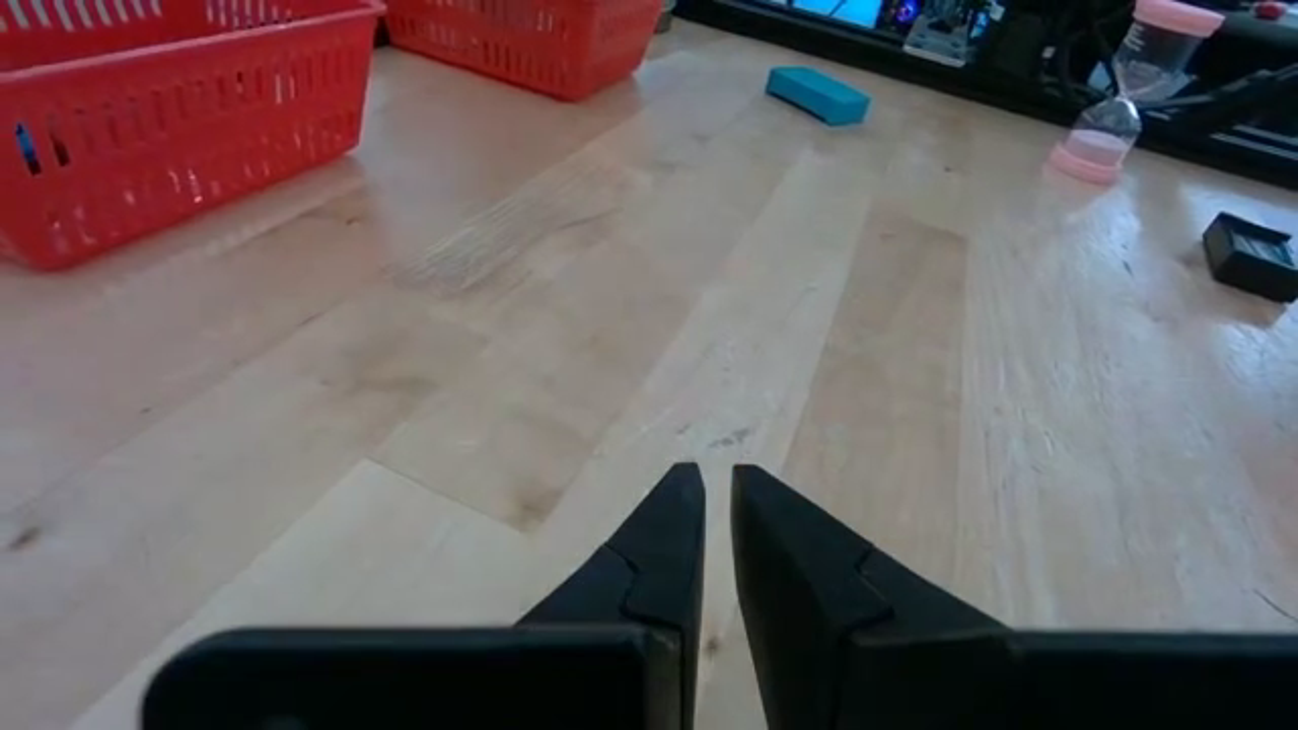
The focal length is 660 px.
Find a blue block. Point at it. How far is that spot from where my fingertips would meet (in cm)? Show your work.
Where the fingertips would meet: at (715, 486), depth ≈ 11.0 cm
Blue block: at (800, 84), depth ≈ 42.0 cm
Ahead = object depth - fingertip depth = 42.0 - 11.0 = 31.0 cm
Right of the fingertips ≈ 8.3 cm
Down from the fingertips ≈ -20.4 cm
Straight-line distance = √(ahead² + right² + down²) = √(31.0² + 8.3² + (-20.4)²) = 38.0 cm
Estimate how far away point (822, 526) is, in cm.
8.1
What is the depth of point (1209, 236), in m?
0.356
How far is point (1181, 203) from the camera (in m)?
0.416
